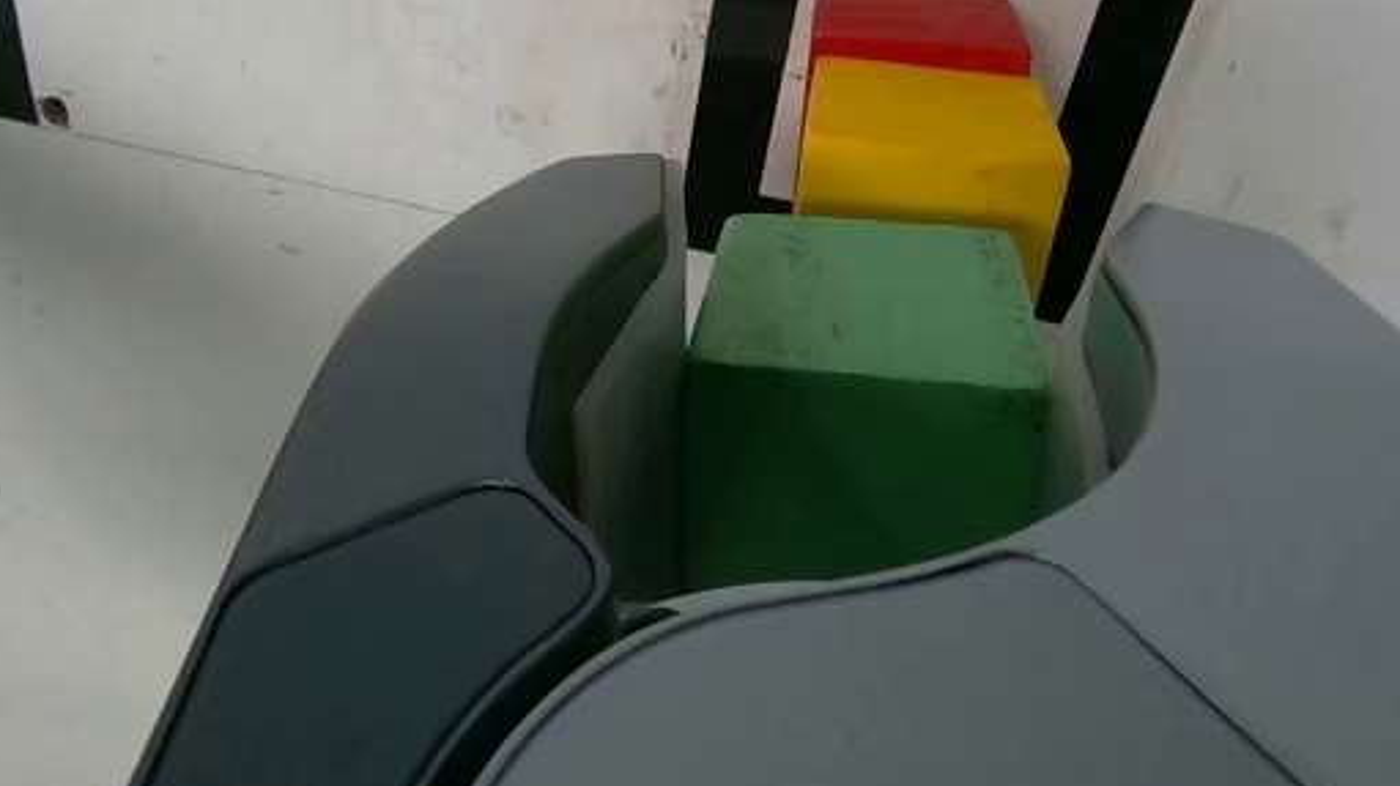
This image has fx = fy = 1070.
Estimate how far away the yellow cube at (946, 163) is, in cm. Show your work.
Real size ≈ 3.9 cm
Endpoints: (805, 126), (1064, 195)
Size in pixels = √((1064 - 805)² + (195 - 126)²) = 268 px
Distance from the camera = focal length · real size / size in pixels = 1070 · 3.9 / 268 = 15.6 cm
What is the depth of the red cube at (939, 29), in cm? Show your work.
Real size ≈ 3.9 cm
Endpoints: (811, 22), (1027, 35)
Size in pixels = √((1027 - 811)² + (35 - 22)²) = 216 px
Distance from the camera = focal length · real size / size in pixels = 1070 · 3.9 / 216 = 19.3 cm
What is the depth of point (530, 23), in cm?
24.2
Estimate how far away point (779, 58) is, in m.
0.236
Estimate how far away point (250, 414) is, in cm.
32.0
